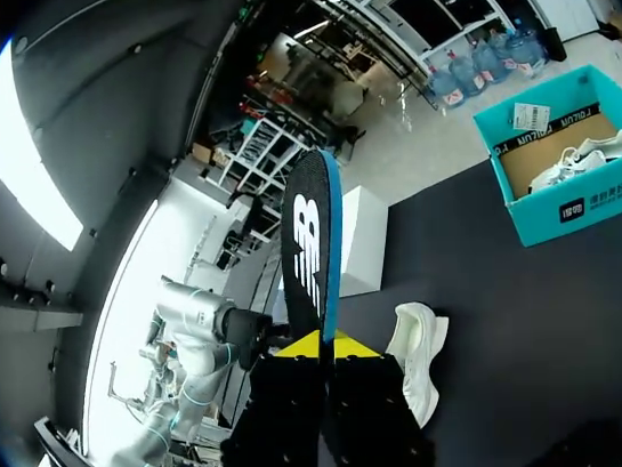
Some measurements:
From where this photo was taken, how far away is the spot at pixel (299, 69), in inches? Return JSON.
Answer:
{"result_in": 179.7}
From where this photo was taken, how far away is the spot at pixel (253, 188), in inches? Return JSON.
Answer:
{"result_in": 194.3}
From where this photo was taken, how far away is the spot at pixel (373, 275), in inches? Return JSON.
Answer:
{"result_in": 25.5}
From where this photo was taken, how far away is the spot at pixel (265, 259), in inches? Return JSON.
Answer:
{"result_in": 67.2}
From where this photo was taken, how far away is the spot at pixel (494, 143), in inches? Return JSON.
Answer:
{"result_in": 17.6}
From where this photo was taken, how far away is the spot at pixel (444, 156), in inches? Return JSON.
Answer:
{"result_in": 70.3}
